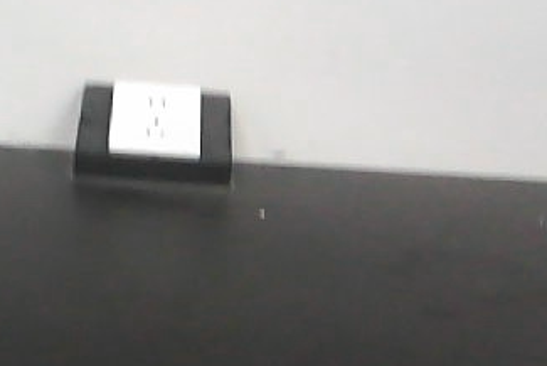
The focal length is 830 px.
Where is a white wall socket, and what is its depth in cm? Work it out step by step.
Pixel: (154, 117)
Edge pixels: (111, 116), (198, 123)
Span in the image = √((198 − 111)² + (123 − 116)²) = 87 px
True span ≈ 8.4 cm
Depth = focal length × true span / span in the image = 830 × 8.4 / 87 = 80.1 cm
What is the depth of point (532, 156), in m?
0.88
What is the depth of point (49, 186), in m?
0.75
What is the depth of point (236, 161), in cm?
86.8
